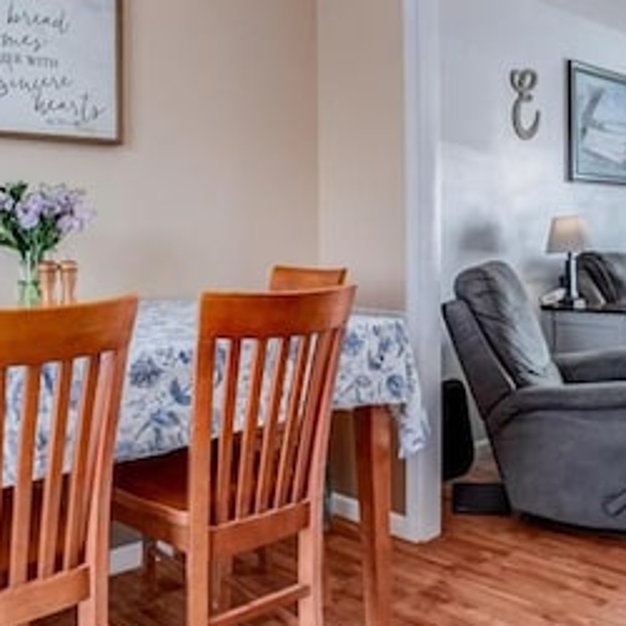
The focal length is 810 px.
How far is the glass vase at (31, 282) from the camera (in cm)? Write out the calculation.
Edges: (29, 252), (30, 305)
Real span ≈ 13.1 cm
Span in the image = √((30 - 29)² + (305 - 252)²) = 53 px
Depth = focal length × real span / span in the image = 810 × 13.1 / 53 = 200.2 cm
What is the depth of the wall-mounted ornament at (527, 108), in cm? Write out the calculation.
Edges: (523, 68), (527, 140)
Real span ≈ 39.1 cm
Span in the image = √((527 - 523)² + (140 - 68)²) = 72 px
Depth = focal length × real span / span in the image = 810 × 39.1 / 72 = 439.9 cm
